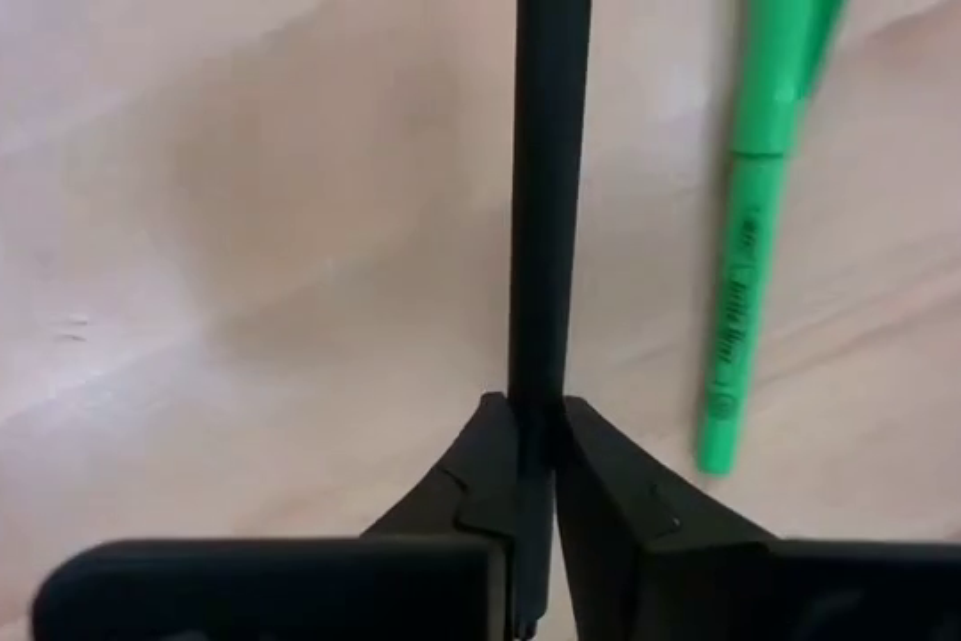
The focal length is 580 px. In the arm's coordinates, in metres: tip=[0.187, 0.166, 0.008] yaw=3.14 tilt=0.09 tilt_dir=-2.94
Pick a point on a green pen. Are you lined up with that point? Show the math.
Green pen: pixel (794, 68)
Where the gripper would land: (525, 372)
Error right in the image ~ 0.047 m
Error up in the image ~ 0.064 m
Image right, in the arm's axes = (cos(yaw), sin(yaw)) = (cos(3.14), sin(3.14)) = (-1.000, 0.002)
Image up, in the arm's axes = (-sin(yaw), cos(yaw)) = (-0.002, -1.000)
Move = error right * image right + error up * image up = 0.047 * (-1.000, 0.002) + 0.064 * (-0.002, -1.000) = (-0.047, -0.064) m
Goal = tip + move = (0.187, 0.166) + (-0.047, -0.064) = (0.140, 0.102) m
Distance to move = sqrt((-0.047)**2 + (-0.064)**2) = 0.079 m
Lined up (within 0.02 m)? 0.079 >= 0.02, so no
